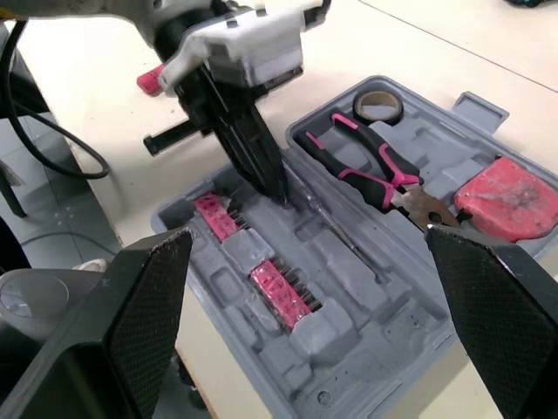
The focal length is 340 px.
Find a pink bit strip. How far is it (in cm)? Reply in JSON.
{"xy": [220, 222], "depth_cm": 25.2}
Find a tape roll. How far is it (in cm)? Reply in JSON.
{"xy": [378, 105], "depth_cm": 31.2}
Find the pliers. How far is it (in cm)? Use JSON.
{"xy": [425, 209], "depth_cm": 23.9}
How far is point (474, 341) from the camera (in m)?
0.079
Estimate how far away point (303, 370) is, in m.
0.195
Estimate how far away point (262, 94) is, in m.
0.214
